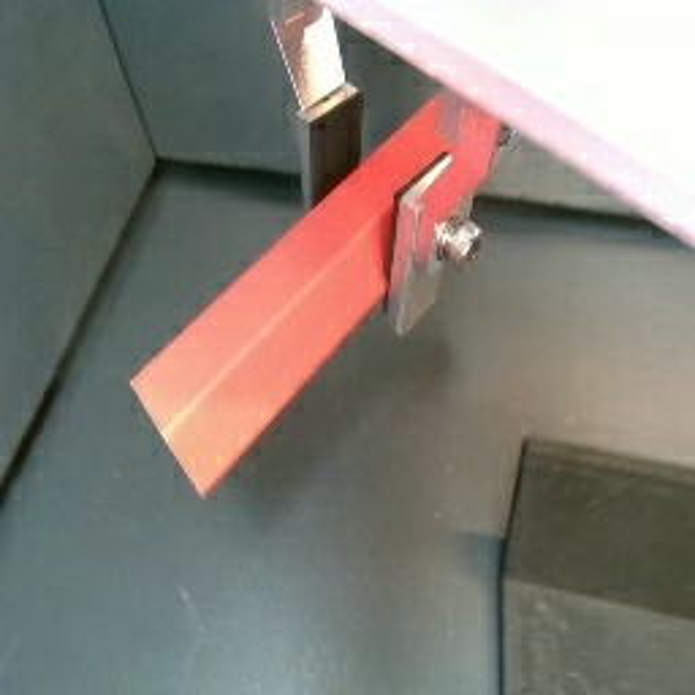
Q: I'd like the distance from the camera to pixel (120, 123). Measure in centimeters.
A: 24.4
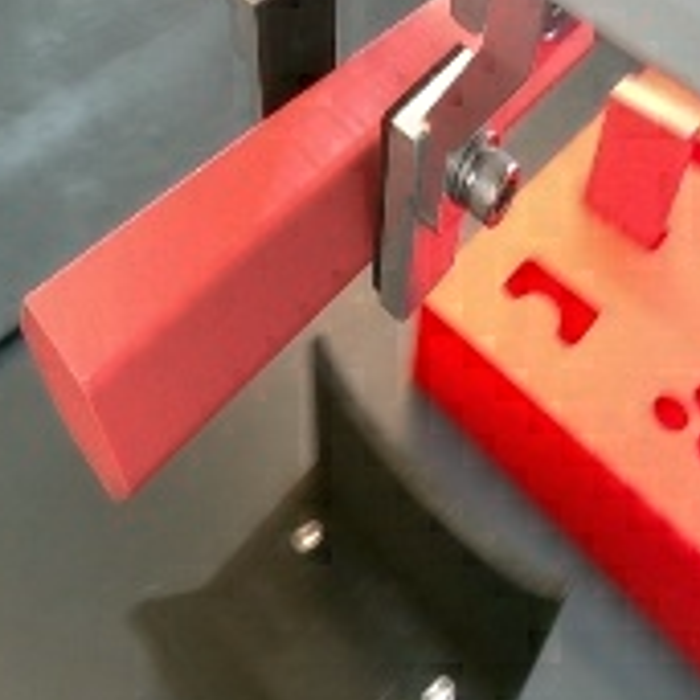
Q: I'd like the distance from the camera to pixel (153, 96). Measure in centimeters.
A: 40.2
